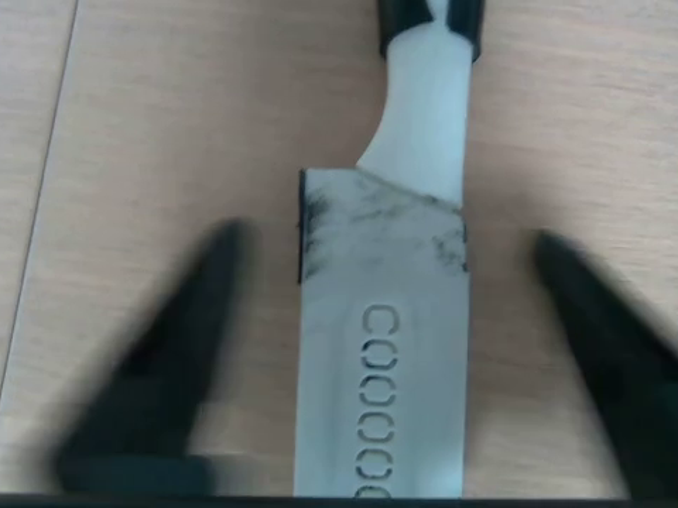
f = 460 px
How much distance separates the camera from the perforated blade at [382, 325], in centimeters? Roughly 11.7 centimeters from the viewpoint.
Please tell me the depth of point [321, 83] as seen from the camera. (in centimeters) 13.9 centimeters, roughly.
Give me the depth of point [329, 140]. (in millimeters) The camera is 136 millimeters from point [329, 140].
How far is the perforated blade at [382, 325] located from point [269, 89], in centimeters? It comes to 7.8 centimeters.
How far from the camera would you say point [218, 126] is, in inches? Its depth is about 5.4 inches.
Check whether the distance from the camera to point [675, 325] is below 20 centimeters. Yes
